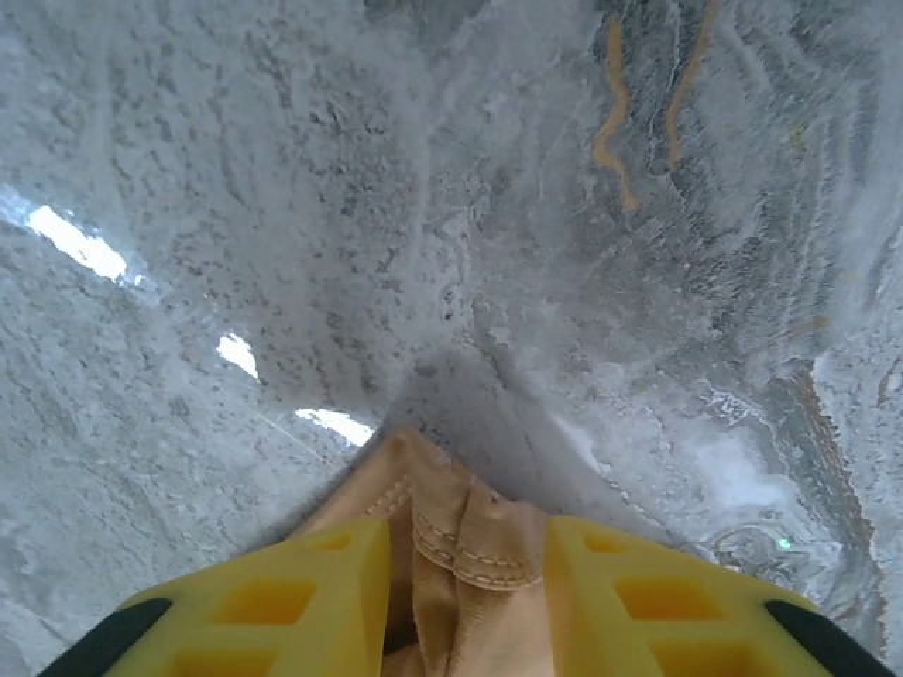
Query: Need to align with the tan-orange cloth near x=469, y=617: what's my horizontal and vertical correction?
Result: Right 1 mm, down 14 mm
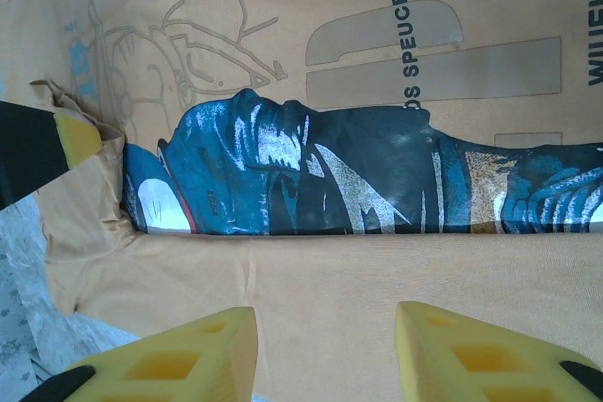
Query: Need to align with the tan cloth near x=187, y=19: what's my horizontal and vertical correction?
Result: Left 74 mm, up 58 mm
